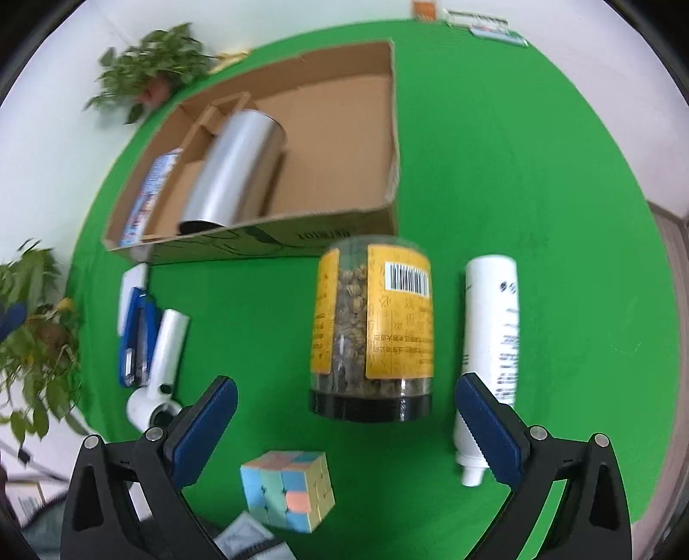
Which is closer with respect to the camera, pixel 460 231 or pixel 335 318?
pixel 335 318

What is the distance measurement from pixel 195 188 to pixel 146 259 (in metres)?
0.16

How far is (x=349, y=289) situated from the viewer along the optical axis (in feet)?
0.56

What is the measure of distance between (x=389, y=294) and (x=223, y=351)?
20.2cm

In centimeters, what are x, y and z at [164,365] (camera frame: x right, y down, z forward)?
(-21.8, 8.1, 25.7)

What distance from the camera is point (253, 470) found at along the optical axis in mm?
178

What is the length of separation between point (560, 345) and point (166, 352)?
1.393ft

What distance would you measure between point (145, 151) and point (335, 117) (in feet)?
1.22

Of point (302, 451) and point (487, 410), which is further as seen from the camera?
point (302, 451)

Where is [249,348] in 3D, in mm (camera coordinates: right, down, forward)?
(-100, 52, 261)

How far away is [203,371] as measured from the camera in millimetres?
268

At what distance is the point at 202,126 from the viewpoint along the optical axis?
319 millimetres

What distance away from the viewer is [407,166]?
27.2cm

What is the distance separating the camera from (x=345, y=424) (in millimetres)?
222

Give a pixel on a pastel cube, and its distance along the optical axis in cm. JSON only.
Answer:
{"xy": [289, 489], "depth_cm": 16.9}

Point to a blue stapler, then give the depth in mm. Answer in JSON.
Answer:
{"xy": [139, 335], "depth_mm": 278}

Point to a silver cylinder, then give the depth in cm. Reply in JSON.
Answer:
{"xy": [230, 168], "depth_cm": 23.5}

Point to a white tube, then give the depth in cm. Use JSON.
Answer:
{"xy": [491, 345], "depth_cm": 17.4}

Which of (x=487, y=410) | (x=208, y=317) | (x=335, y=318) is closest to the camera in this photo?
(x=487, y=410)

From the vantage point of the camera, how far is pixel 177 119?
0.39m

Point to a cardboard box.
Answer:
(394, 142)

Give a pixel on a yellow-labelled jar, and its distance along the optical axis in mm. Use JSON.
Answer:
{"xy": [372, 328], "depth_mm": 162}

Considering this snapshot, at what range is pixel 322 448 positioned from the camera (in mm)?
221
